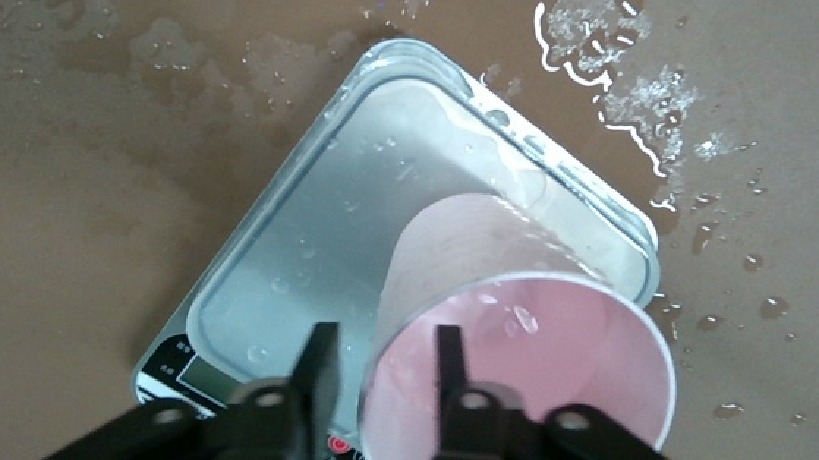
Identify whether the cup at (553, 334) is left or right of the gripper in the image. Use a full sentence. With the gripper as reference, the cup at (553, 334) sits to the right.
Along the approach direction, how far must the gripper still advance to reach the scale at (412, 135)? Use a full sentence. Along where the gripper points, the separation between its tips and the scale at (412, 135) is 40 mm.
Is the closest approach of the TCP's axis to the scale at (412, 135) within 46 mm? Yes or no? no
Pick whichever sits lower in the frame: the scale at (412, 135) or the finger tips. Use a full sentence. The finger tips are lower in the frame.
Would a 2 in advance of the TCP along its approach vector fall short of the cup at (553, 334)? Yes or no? no
